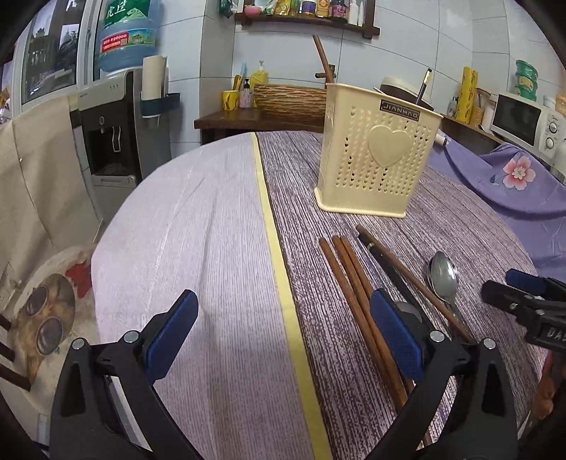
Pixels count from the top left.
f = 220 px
How far does the wooden counter near (248, 119) lie from the point of view of this shot? Tell me briefly. It may not be in the frame, in which case answer "can't see it".

Depth: 0.766m.

Can you estimate how far pixel (352, 400) is from pixel (151, 343)? Tell me briefly.

It comes to 0.123m.

Point to a yellow strip, then give the depth in metres. It may not be in the frame, in which case answer "can't see it".

(272, 226), 0.239m

Who is nearer to the camera, pixel (202, 279) or the round table near (212, 230)? Tell me briefly. It may not be in the frame, in which case answer "can't see it".

Pixel (202, 279) is closest.

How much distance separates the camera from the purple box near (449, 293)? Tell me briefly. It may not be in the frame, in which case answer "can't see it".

can't see it

Give a pixel on the cream perforated utensil holder, and its distance along the optical axis in metres. It may not be in the frame, in which case answer "can't see it".

(379, 156), 0.225m

